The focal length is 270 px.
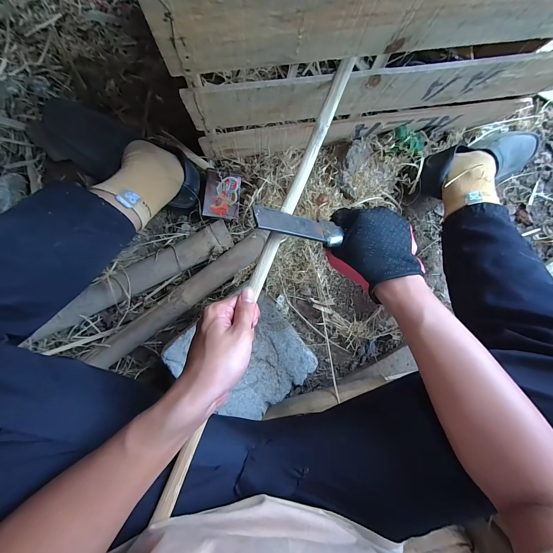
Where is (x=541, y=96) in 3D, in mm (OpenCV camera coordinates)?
(550, -375, 555)

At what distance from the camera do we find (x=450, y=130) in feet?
1.73

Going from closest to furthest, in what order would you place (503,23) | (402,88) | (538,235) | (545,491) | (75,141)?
1. (545,491)
2. (503,23)
3. (402,88)
4. (75,141)
5. (538,235)

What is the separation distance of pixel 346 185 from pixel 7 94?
2.131ft

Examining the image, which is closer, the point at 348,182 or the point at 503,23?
the point at 503,23

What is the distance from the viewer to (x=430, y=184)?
51.3 centimetres

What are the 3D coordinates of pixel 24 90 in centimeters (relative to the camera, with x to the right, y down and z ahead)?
(-46.3, -34.3, 49.1)

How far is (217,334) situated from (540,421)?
1.012ft

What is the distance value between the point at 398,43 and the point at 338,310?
1.397 feet

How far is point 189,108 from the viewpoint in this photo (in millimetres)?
346

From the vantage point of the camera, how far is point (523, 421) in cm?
23.7

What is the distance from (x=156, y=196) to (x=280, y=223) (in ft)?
0.84

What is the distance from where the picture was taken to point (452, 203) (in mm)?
479

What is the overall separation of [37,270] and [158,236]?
278 mm

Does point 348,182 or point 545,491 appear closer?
point 545,491

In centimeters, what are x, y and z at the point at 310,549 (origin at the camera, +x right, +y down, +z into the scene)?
(3.1, 24.5, 24.0)

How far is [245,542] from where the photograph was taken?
22.8 centimetres

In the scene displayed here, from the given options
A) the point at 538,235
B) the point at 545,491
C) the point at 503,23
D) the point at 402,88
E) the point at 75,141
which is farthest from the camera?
the point at 538,235

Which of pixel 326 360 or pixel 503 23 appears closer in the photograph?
pixel 503 23

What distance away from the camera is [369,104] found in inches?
15.64

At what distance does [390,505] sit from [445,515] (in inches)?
2.42

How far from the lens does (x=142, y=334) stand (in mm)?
498

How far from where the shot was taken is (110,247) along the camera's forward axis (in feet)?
1.21
